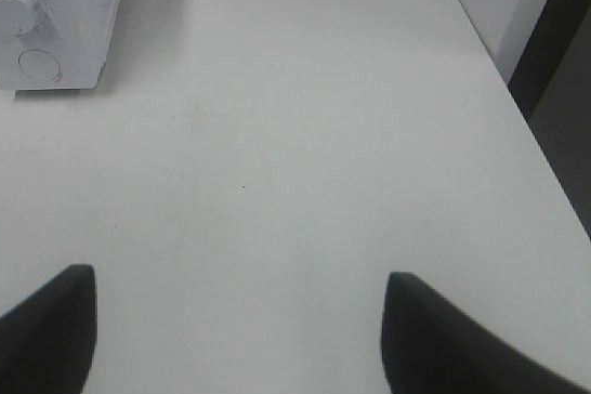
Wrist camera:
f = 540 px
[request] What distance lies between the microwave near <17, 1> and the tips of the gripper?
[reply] Roughly 385 mm.
